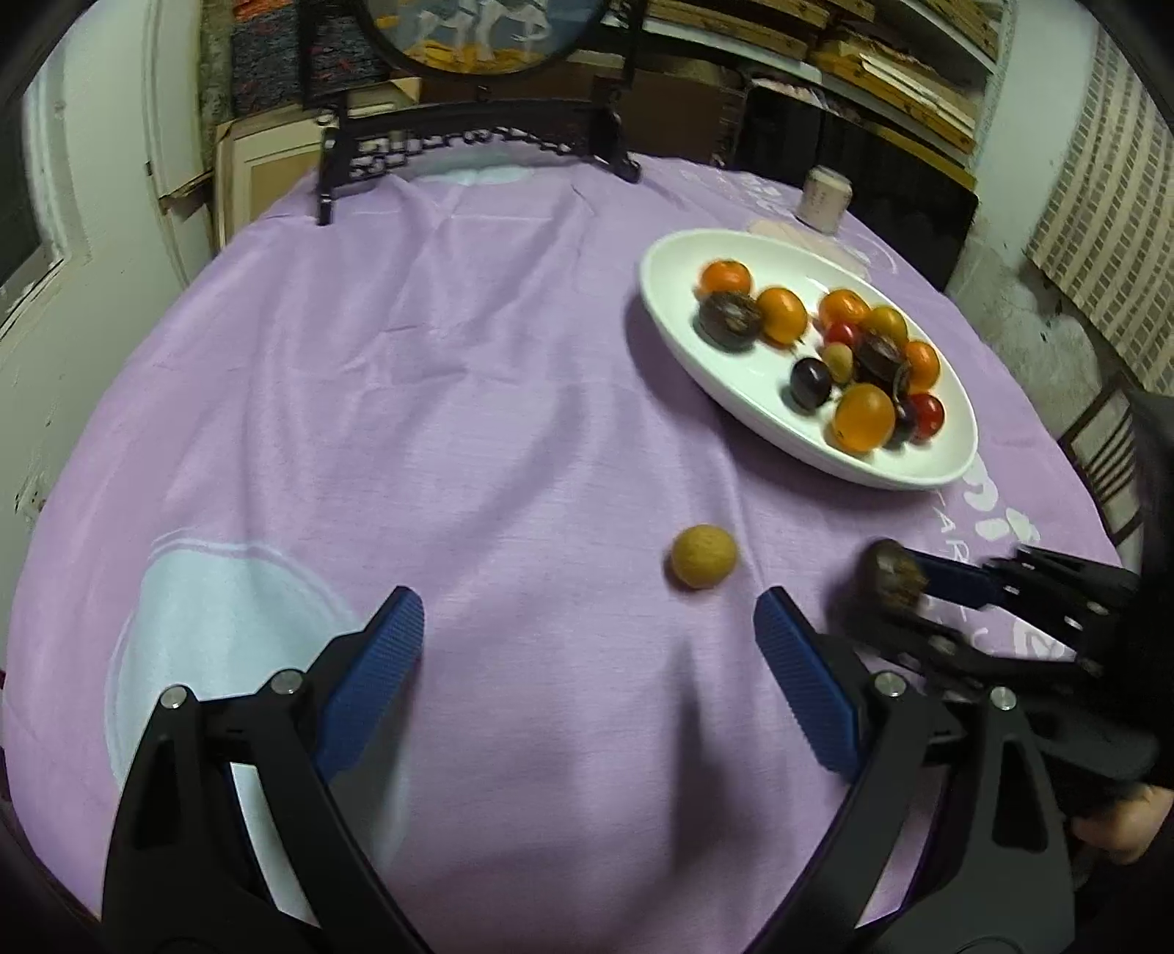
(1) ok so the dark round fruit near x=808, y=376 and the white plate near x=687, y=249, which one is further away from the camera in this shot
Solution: the white plate
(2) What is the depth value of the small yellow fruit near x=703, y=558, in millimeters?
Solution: ~156 millimeters
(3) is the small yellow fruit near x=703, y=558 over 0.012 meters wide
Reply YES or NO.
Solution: YES
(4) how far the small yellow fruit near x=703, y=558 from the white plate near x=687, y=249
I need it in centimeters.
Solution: ~23.7 centimeters
